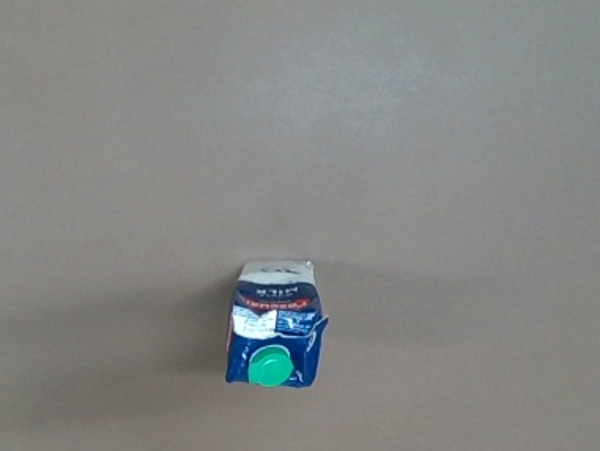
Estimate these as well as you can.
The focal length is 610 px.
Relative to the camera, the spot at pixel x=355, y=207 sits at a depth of 65.0 cm.
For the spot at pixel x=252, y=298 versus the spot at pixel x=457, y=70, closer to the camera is the spot at pixel x=252, y=298.
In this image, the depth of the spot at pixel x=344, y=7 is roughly 63.2 cm.
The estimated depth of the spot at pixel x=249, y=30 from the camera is 62.8 cm.
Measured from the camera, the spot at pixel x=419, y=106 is 64.4 cm away.
